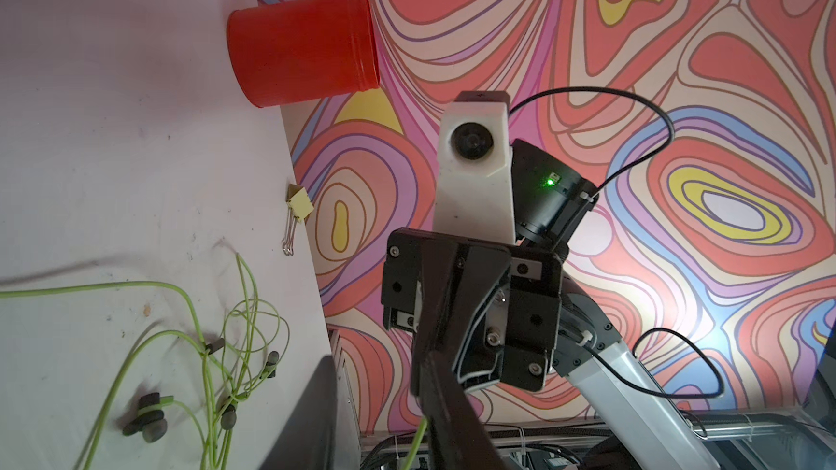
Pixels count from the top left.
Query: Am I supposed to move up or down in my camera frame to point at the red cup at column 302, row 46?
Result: up
